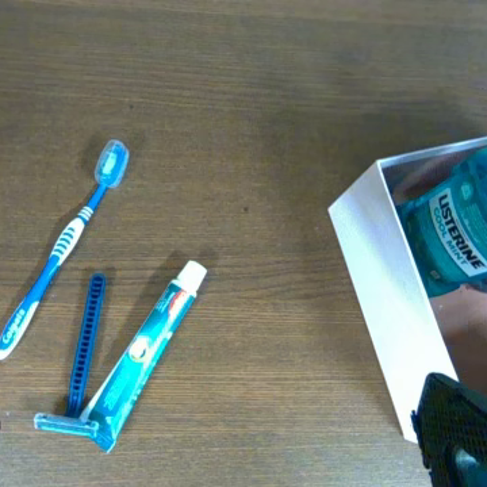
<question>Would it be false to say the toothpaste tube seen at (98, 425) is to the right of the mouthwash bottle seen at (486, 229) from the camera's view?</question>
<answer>yes</answer>
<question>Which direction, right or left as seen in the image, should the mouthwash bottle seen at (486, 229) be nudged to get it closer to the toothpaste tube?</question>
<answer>left</answer>
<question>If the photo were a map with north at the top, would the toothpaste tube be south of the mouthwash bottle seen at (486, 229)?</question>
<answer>yes</answer>
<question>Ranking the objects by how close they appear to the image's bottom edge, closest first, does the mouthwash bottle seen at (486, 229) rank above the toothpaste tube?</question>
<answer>no</answer>
